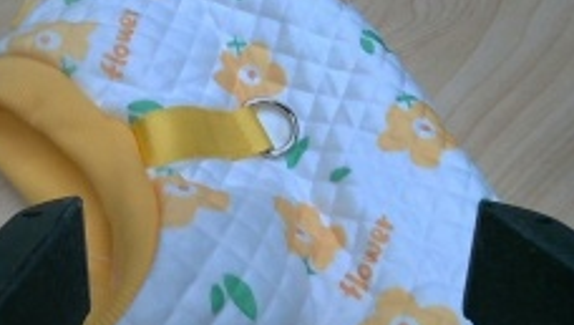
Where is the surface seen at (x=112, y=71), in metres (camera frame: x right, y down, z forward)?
(-0.062, -0.032, 0.189)

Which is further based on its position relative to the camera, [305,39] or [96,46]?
[305,39]

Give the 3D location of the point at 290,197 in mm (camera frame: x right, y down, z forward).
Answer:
(1, 13, 193)

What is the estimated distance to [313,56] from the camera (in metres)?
0.22

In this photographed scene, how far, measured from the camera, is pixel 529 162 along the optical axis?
0.24 m

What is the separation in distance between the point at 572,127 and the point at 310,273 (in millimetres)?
149

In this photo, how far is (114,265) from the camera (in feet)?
0.50

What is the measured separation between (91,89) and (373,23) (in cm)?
14.6

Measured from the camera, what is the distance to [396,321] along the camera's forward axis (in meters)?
0.16

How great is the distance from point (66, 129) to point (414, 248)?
0.390 ft

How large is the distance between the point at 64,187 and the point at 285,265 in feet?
0.27

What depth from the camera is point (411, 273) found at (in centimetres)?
17.2

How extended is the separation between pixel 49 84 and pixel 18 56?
2.0cm

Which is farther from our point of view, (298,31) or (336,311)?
(298,31)

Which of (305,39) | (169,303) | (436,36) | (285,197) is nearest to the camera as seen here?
(169,303)

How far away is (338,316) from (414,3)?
179 mm

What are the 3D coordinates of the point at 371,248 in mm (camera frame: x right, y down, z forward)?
(27, 28, 178)

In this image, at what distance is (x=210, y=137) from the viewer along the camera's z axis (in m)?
0.19

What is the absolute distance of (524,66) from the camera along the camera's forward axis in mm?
270

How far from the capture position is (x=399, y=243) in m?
0.18

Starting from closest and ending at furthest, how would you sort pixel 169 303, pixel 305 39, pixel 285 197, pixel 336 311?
pixel 169 303 → pixel 336 311 → pixel 285 197 → pixel 305 39

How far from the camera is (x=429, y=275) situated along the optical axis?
0.17 metres

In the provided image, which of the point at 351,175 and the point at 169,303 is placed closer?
the point at 169,303
